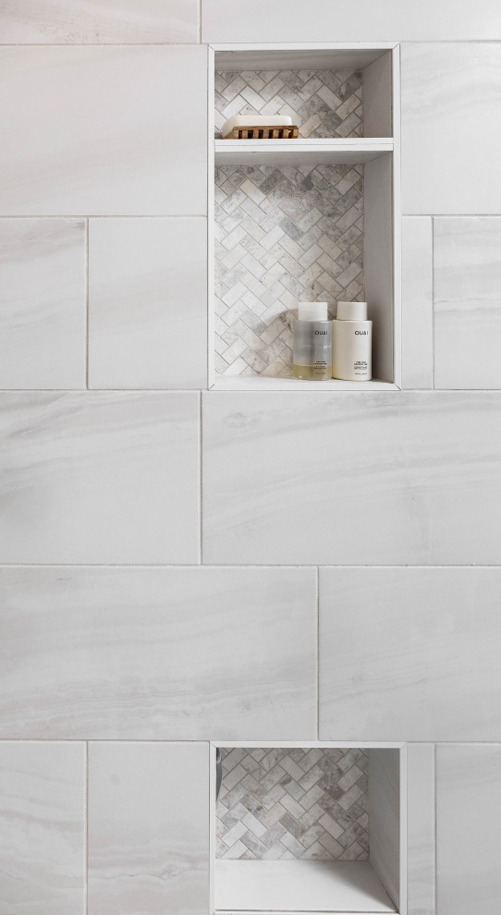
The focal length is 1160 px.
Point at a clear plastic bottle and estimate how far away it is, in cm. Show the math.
Pixel: (312, 342)
Opposite edges: (312, 302), (312, 380)
Span in the image = 380 − 302 = 78 px
Real span ≈ 14.4 cm
Distance from the camera = focal length × real span ÷ span in the image = 1160 × 14.4 ÷ 78 = 214.2 cm
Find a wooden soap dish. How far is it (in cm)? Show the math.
Pixel: (263, 133)
Opposite edges: (224, 138), (299, 132)
Span in the image = √((299 − 224)² + (138 − 132)²) = 75 px
Real span ≈ 13.8 cm
Distance from the camera = focal length × real span ÷ span in the image = 1160 × 13.8 ÷ 75 = 213.4 cm
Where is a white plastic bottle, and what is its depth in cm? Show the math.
Pixel: (351, 343)
Opposite edges: (351, 302), (352, 380)
Span in the image = √((352 − 351)² + (380 − 302)²) = 78 px
Real span ≈ 14.4 cm
Distance from the camera = focal length × real span ÷ span in the image = 1160 × 14.4 ÷ 78 = 214.2 cm
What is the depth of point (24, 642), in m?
2.136
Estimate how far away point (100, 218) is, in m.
2.101
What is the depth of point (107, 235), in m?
2.102
